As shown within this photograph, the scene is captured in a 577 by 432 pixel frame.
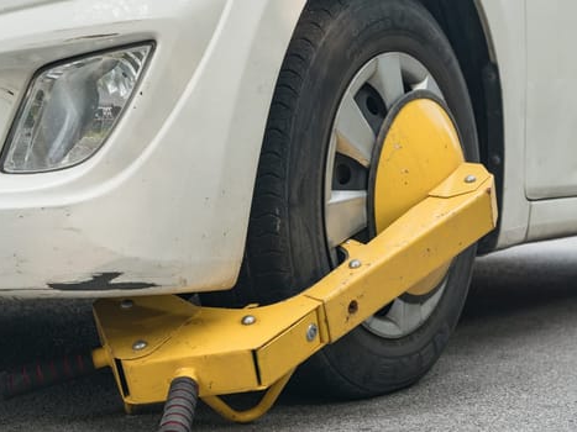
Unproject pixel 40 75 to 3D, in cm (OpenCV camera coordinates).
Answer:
(-35, -20, 143)

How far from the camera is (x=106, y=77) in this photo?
1.42 meters

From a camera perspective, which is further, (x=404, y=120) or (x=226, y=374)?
(x=404, y=120)

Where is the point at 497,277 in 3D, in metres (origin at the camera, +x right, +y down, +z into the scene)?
(0.81, 0.24, 3.92)

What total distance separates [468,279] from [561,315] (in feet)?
3.00

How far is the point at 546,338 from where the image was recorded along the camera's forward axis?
8.03ft

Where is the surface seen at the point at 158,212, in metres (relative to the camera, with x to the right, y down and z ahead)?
(-0.18, 0.00, 1.41)

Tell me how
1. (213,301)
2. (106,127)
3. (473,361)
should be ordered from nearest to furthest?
(106,127)
(213,301)
(473,361)

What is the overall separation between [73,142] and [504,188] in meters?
1.07

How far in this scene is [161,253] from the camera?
1420 millimetres

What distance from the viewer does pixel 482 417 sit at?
1.67 metres

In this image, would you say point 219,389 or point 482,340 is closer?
point 219,389

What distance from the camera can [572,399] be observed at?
70.5 inches

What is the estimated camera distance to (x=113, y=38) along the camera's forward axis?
141 cm

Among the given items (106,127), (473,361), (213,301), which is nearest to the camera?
(106,127)

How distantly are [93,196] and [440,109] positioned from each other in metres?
0.78

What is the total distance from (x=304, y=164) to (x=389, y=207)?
0.24 m

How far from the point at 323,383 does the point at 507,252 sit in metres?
3.41

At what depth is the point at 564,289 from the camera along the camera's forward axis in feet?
11.5

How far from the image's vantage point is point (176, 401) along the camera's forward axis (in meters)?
1.40

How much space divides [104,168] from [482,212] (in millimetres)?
739

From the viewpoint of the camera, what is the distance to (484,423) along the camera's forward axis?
1.63m

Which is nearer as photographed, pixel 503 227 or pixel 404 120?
pixel 404 120
